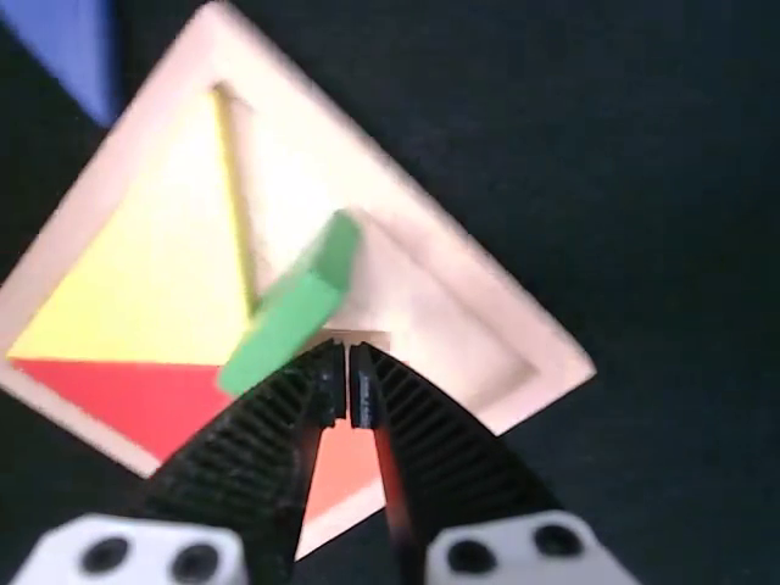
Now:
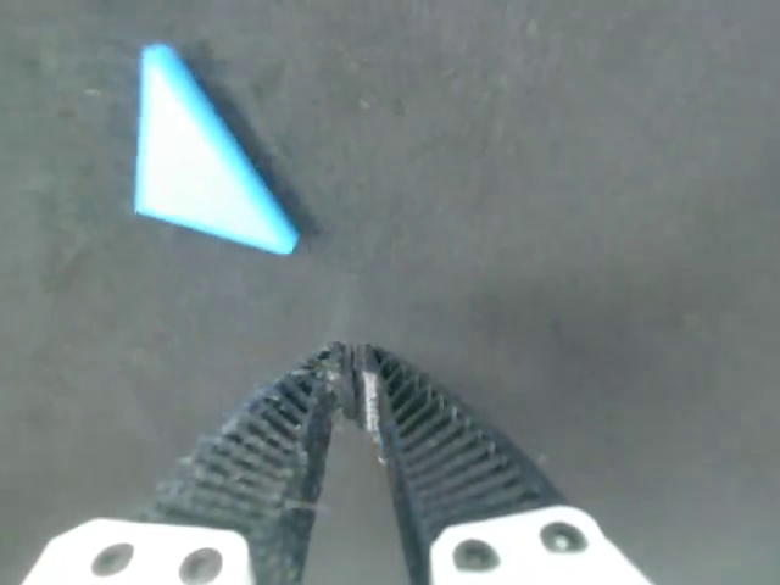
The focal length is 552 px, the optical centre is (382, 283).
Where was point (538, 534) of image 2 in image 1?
on the gripper
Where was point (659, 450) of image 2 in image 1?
out of view
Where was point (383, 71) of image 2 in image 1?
out of view
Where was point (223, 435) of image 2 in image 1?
on the gripper
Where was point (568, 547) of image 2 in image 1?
on the gripper
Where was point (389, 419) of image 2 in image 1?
on the gripper
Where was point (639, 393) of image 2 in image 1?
out of view
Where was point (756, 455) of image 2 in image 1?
out of view
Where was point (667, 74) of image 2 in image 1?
out of view
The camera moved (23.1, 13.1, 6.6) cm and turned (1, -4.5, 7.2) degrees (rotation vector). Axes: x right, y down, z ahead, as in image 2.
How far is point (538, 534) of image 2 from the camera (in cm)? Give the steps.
Match in image 1: it moves with the camera, so can't triangulate
Depth by eye: about 7.6 cm
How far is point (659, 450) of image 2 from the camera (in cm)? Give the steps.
Match in image 1: out of view, so can't triangulate
Depth by eye: about 16.1 cm
